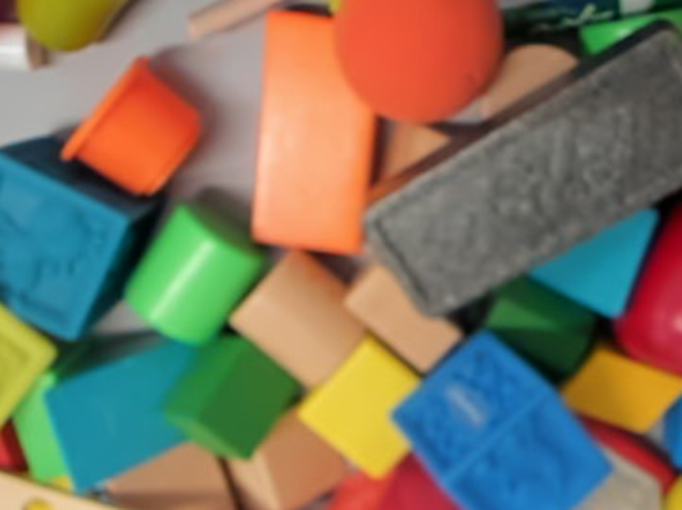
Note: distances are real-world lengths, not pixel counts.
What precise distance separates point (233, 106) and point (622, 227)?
16.3 cm

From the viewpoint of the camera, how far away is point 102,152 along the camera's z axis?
0.372 metres

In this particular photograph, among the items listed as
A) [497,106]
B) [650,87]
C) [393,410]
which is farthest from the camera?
[393,410]

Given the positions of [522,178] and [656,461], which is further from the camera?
[656,461]

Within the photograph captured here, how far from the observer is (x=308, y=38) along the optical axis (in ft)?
1.234

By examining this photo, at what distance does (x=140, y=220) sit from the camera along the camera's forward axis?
39.3 centimetres

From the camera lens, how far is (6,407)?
38.7cm

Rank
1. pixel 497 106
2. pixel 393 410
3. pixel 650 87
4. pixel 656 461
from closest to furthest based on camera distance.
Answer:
1. pixel 650 87
2. pixel 497 106
3. pixel 393 410
4. pixel 656 461

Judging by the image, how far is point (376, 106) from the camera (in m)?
0.342

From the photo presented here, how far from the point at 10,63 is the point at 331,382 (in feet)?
0.564

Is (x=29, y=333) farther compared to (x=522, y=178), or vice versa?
(x=29, y=333)

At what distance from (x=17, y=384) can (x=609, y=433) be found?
239 millimetres

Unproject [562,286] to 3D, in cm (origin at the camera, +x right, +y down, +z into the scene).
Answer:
(8.5, 1.2, 36.7)

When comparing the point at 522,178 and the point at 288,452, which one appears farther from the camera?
the point at 288,452

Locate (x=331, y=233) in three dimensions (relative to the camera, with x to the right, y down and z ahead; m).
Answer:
(-0.003, -0.009, 0.393)

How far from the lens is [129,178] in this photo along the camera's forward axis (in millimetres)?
379

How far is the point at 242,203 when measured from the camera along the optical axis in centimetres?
41.5

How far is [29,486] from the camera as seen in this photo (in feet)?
1.320

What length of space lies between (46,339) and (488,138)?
0.615ft

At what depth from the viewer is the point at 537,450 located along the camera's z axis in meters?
0.344

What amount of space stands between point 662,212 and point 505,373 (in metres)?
0.089

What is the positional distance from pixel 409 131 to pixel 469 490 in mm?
145

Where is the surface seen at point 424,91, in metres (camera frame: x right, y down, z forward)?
(0.028, -0.054, 0.328)
